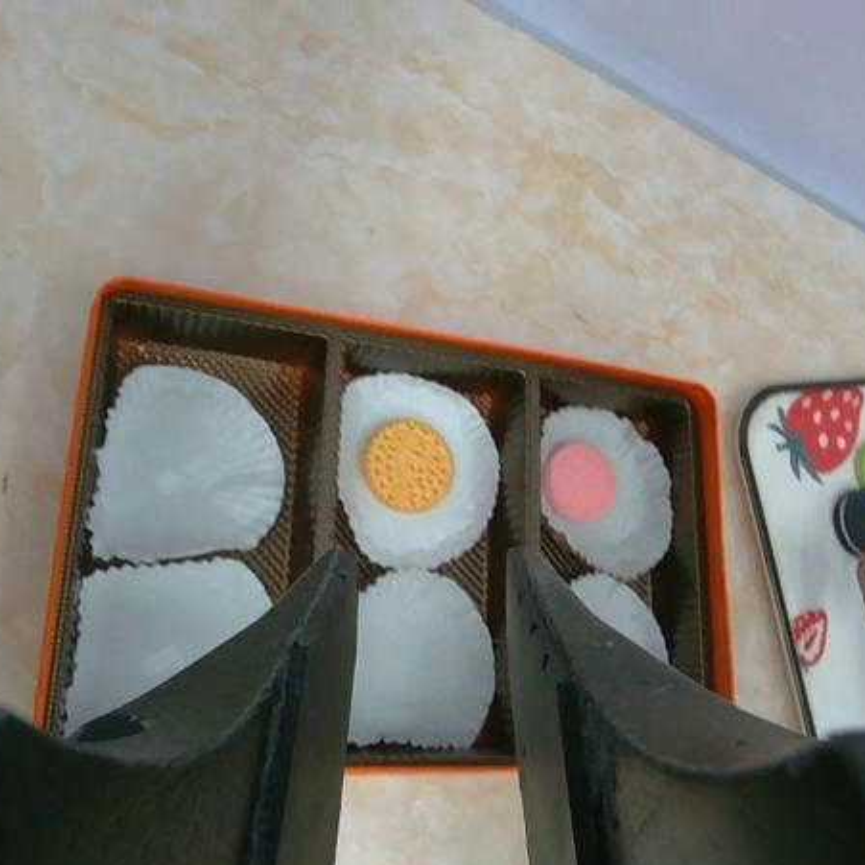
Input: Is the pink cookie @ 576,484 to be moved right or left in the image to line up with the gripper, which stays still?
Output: left
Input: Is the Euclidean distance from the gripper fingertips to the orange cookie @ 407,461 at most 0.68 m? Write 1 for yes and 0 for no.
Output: 1
